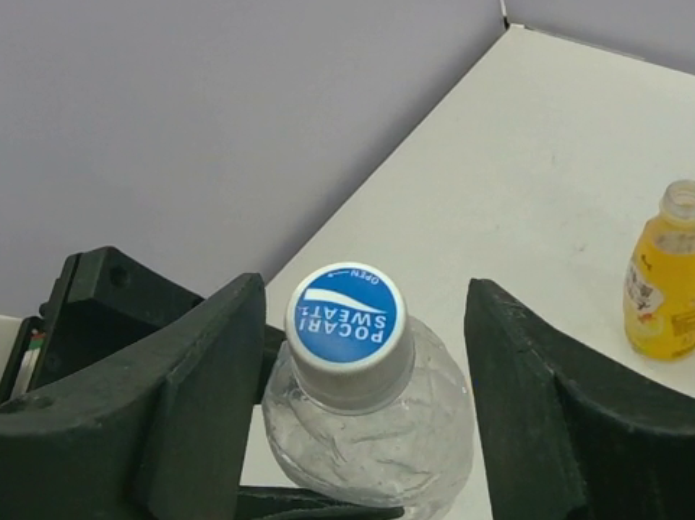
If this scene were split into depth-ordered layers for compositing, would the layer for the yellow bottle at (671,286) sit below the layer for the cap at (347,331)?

Yes.

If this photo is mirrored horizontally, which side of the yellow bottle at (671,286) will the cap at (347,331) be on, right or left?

Right.

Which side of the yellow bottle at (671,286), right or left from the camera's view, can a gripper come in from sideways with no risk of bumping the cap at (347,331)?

Right.

